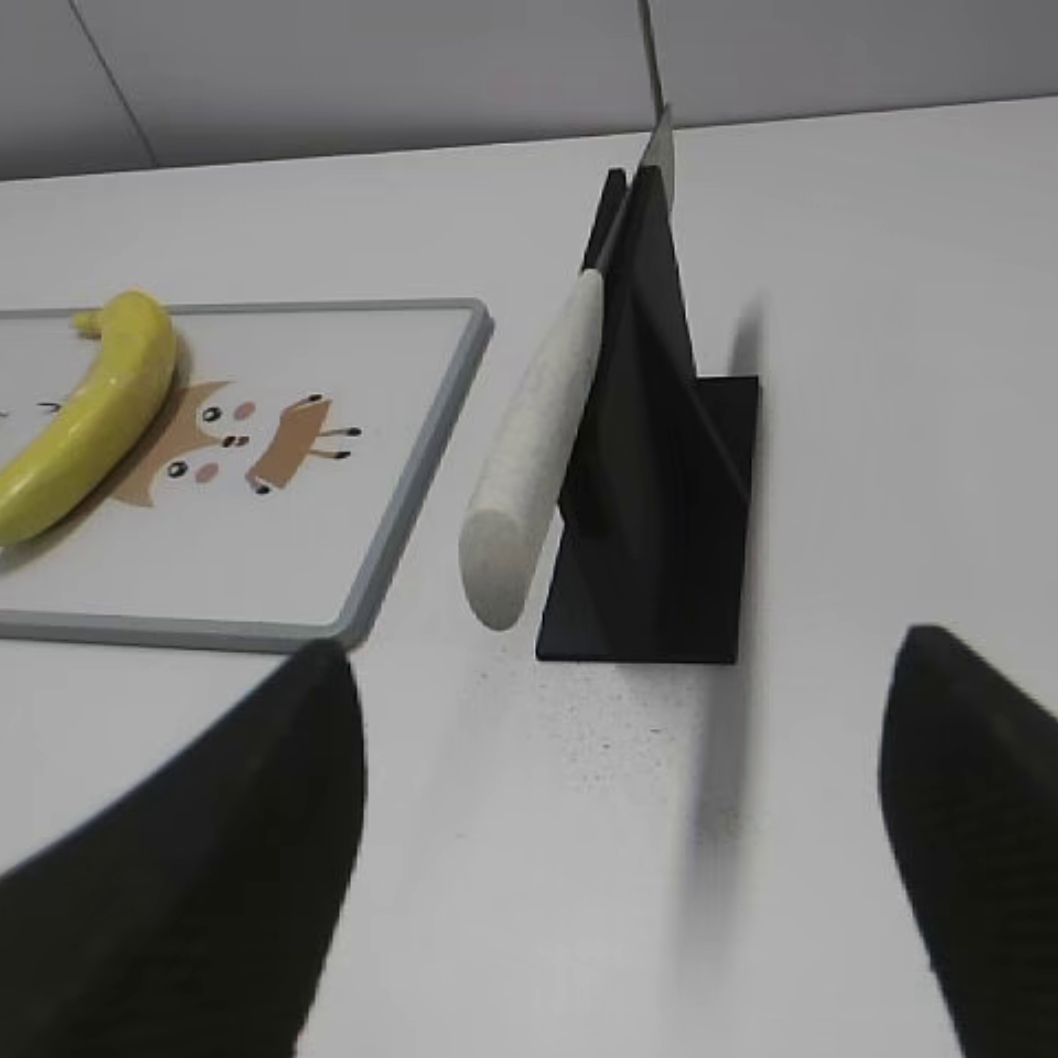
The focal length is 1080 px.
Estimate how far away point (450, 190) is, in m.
0.675
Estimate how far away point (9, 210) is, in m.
0.758
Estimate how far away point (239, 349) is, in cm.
58.9
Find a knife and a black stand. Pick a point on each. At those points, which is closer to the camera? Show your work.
Knife: pixel (543, 430), depth ≈ 29.2 cm
Black stand: pixel (668, 474), depth ≈ 42.9 cm
Depths: 29.2 < 42.9
Closer: knife
